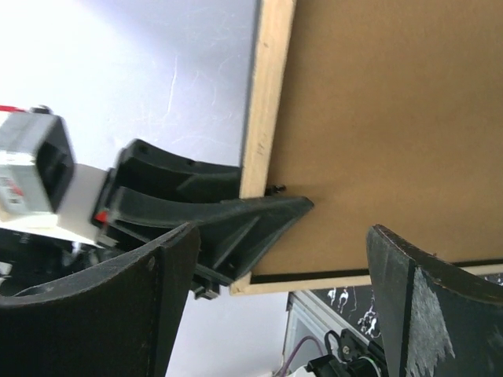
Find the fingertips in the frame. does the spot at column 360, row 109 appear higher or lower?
The spot at column 360, row 109 is higher in the frame.

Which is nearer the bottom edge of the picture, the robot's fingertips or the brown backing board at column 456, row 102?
The robot's fingertips are nearer the bottom of the picture than the brown backing board at column 456, row 102.

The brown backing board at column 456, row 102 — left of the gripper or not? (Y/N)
N

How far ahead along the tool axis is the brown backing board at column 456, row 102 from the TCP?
9.7 centimetres from the fingertips.

